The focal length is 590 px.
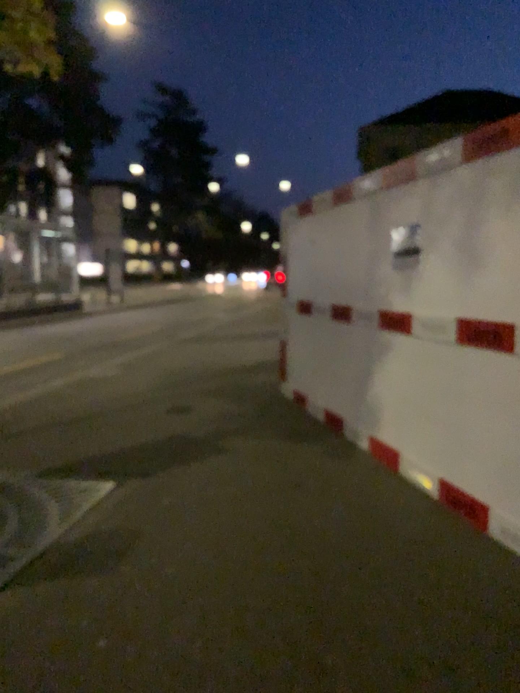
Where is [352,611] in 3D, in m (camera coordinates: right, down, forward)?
(0.38, 1.11, 2.39)

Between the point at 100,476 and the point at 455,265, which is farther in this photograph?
the point at 100,476

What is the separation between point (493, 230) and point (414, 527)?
5.31 feet

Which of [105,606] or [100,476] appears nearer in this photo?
[105,606]

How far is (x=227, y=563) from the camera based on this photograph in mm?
2830

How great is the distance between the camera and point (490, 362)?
3105mm

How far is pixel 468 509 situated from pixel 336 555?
0.86m

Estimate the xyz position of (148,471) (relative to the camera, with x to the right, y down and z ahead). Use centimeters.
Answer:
(-78, 94, 418)

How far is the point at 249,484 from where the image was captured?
12.8 feet

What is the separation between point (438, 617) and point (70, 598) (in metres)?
1.54

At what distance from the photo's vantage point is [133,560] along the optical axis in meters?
2.87

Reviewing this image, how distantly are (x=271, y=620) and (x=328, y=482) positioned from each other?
1633mm

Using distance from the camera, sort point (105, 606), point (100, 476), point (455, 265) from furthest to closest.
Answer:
1. point (100, 476)
2. point (455, 265)
3. point (105, 606)

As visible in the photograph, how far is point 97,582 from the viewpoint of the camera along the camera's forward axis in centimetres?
267

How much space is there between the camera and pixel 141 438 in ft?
16.3

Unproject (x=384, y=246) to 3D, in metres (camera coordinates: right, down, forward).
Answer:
(0.90, -0.66, 4.20)

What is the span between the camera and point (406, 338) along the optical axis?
3941mm

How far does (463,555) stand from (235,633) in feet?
4.02

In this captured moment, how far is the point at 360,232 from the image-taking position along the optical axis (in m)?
4.59

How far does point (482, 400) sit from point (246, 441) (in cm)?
223

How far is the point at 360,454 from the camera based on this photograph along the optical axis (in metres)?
4.56

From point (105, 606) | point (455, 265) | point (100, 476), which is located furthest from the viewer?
point (100, 476)
